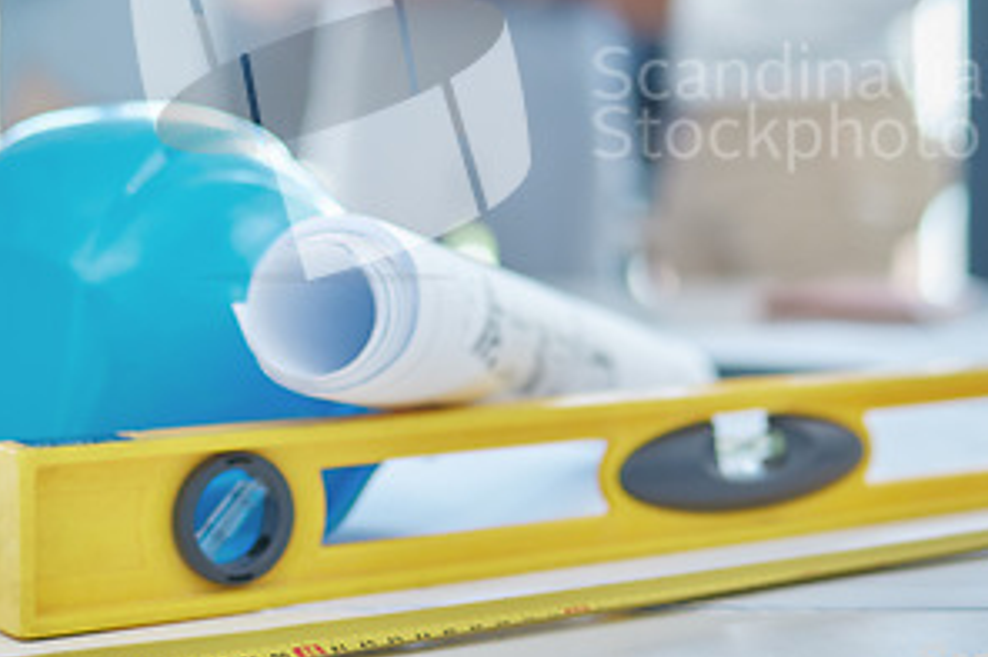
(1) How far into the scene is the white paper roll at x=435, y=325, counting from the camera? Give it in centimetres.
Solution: Estimated at 114.8 centimetres.
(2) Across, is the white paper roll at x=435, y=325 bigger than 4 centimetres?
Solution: yes
